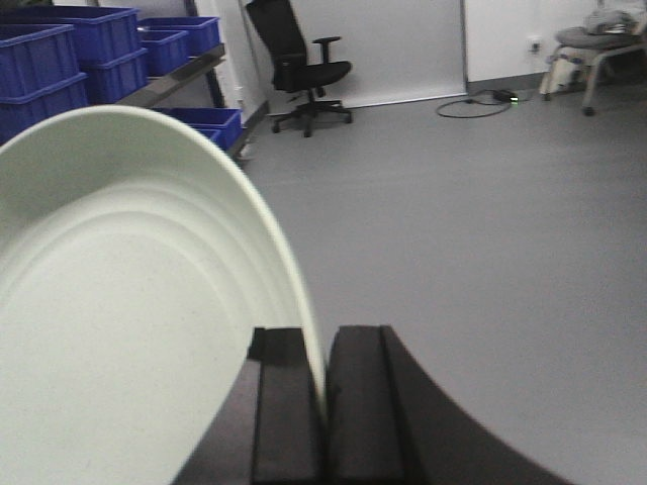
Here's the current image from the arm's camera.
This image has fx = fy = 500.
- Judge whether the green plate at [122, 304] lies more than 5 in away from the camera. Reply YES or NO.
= YES
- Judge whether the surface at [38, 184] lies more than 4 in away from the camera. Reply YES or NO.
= YES
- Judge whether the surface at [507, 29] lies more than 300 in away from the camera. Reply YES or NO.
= NO
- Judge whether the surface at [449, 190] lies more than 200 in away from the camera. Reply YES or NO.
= NO
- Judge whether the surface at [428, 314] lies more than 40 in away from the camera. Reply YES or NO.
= YES
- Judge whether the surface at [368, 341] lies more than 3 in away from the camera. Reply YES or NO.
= YES
